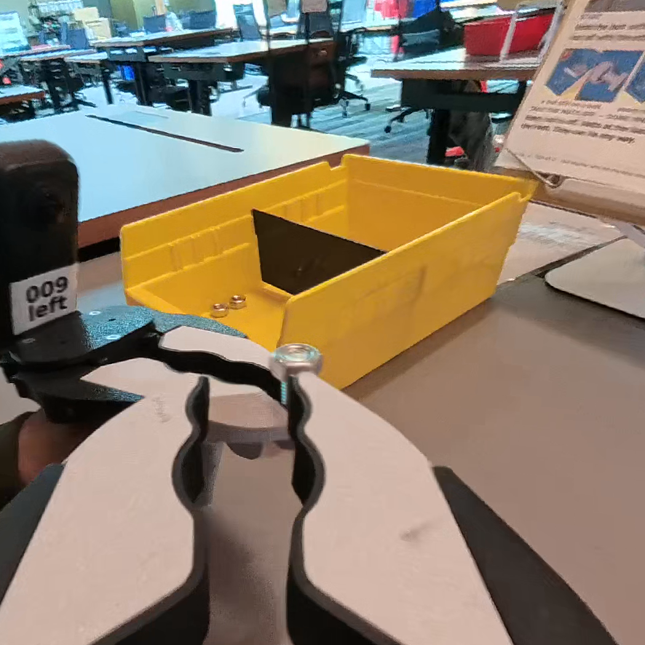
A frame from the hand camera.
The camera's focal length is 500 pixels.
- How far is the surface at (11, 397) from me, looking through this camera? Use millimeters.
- Roughly 376 mm
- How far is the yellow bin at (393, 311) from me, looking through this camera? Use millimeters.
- Roughly 383 mm
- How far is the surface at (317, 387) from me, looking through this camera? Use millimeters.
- Roughly 119 mm
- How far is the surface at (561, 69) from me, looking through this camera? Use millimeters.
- Roughly 476 mm
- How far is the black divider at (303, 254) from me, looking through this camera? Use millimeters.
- Roughly 479 mm
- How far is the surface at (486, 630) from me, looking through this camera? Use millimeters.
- Roughly 63 mm
